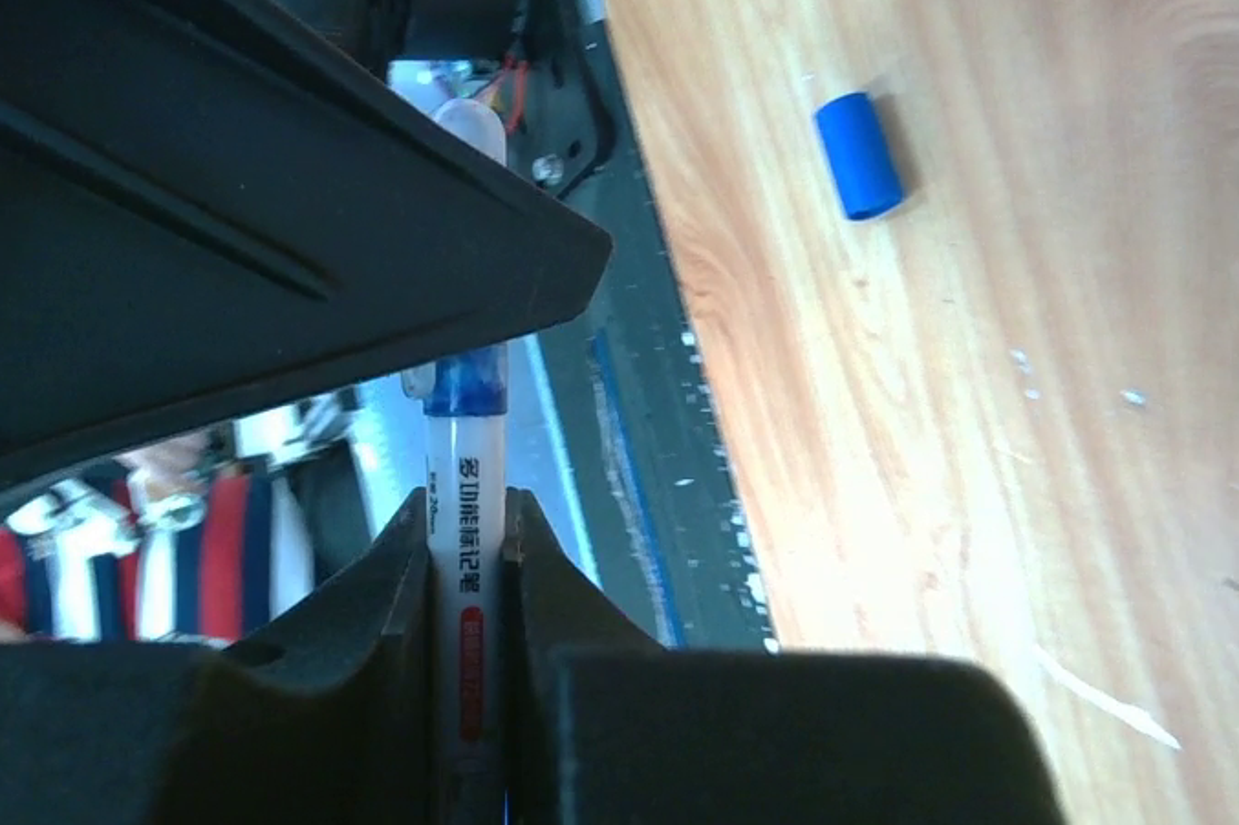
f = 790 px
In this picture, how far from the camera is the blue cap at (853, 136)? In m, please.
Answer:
Roughly 0.207 meters.
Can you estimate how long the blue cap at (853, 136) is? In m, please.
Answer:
Roughly 0.033 meters.
